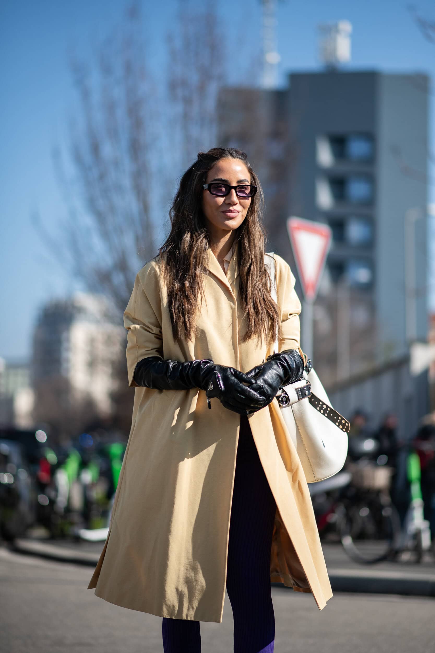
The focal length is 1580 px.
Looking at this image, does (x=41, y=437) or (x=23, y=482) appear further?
(x=41, y=437)

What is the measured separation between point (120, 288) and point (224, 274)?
31817 mm

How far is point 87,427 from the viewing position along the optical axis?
175 feet

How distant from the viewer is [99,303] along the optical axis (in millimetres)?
38419

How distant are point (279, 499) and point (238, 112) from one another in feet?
106

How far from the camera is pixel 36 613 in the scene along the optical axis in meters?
9.94

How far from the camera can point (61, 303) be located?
159 ft

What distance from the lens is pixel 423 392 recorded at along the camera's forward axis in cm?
2764

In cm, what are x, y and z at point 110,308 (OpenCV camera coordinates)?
(-256, -42, 3778)

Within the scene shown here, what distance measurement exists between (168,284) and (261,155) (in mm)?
33288

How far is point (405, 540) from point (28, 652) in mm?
6994

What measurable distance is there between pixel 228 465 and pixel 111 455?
13.9 m

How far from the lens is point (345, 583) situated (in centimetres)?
1218

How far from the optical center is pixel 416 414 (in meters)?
28.0

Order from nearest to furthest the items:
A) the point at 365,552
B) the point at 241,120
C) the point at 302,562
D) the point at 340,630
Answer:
the point at 302,562 → the point at 340,630 → the point at 365,552 → the point at 241,120

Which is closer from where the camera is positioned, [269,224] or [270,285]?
[270,285]

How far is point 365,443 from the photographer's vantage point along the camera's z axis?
16.2m

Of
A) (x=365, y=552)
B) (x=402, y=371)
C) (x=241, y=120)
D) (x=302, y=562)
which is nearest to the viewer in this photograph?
(x=302, y=562)

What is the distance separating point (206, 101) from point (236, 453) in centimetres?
3124

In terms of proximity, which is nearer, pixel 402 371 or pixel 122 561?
pixel 122 561

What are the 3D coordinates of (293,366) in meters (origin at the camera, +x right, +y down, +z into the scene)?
(0.24, 0.13, 5.08)

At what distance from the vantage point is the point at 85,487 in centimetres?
2042

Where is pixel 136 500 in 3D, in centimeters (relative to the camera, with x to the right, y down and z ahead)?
(-25, 55, 495)
